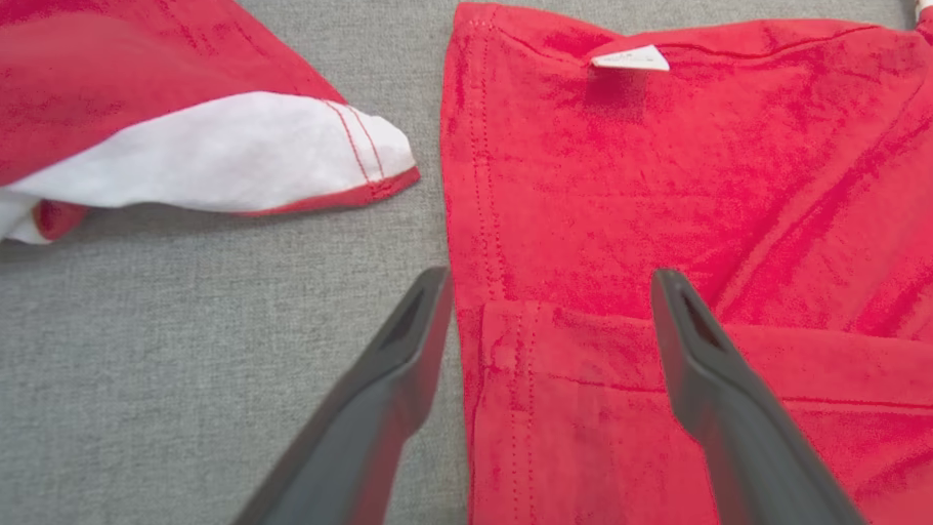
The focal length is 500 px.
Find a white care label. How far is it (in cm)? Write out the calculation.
Pixel: (643, 58)
Edge pixels: (593, 57), (664, 57)
Apparent size = 664 - 593 = 71 px
Actual size ≈ 2.7 cm
Distance = focal length × actual size / apparent size = 500 × 2.7 / 71 = 19.0 cm
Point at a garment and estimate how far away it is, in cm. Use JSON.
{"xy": [902, 189], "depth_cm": 19.6}
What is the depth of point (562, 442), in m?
0.155
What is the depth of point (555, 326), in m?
0.164
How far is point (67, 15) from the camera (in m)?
0.151
